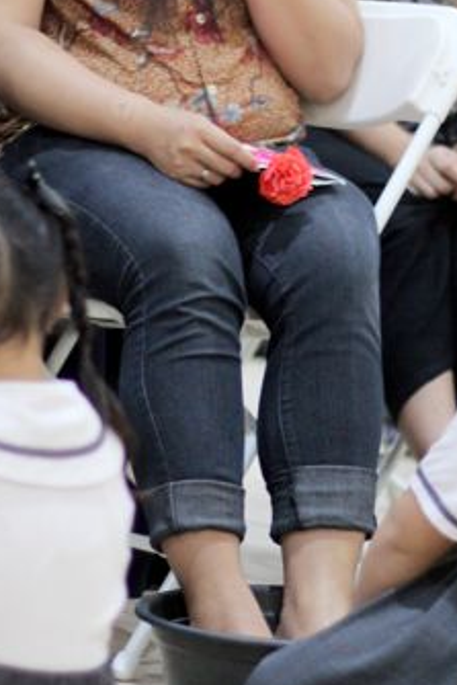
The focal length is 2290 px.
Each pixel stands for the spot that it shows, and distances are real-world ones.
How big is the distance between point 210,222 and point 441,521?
0.43m

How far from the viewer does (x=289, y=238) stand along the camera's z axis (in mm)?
2350

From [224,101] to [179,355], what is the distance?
0.38 metres

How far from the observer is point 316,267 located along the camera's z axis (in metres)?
2.31

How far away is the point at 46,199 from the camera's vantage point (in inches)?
71.4

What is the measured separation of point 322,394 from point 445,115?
27.6 inches

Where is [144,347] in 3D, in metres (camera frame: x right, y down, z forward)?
(-0.08, 0.00, 2.24)

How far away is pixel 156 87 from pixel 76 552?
85cm

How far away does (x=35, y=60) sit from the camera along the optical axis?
2.39m

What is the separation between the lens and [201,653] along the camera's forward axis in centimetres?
216

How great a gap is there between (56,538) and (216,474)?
504 mm

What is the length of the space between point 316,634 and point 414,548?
0.12 meters

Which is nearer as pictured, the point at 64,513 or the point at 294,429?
the point at 64,513

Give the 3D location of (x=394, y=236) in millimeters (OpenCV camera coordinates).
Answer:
(211, -134, 2904)

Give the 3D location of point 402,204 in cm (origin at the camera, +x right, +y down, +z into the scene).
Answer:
(22, -18, 293)

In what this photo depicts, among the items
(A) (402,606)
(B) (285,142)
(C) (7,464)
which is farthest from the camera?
(B) (285,142)

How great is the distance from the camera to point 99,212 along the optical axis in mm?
2295

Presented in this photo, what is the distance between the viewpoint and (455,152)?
2.93m

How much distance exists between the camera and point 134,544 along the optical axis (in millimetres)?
2598

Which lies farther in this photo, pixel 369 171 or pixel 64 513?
pixel 369 171

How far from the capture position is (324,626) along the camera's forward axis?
2194mm

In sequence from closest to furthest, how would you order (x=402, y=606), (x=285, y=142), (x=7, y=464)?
(x=7, y=464) → (x=402, y=606) → (x=285, y=142)

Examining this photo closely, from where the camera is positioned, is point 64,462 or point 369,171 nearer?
point 64,462
